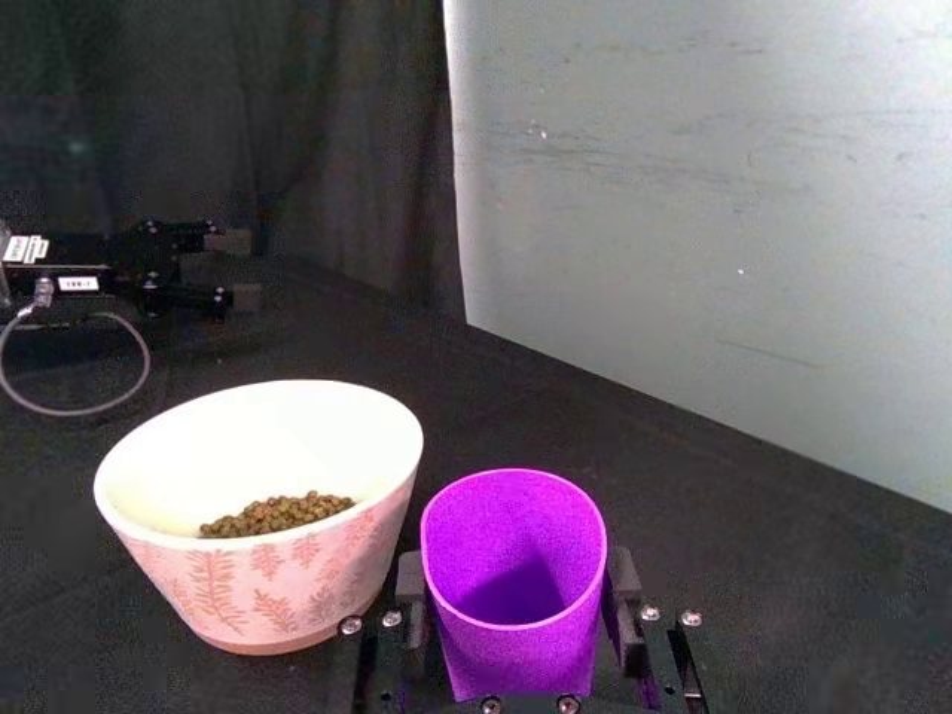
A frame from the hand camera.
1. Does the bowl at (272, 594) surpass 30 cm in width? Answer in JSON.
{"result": false}
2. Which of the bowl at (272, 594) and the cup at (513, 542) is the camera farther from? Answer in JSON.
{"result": "bowl"}
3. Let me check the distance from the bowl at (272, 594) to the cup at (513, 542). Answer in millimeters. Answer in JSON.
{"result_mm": 100}
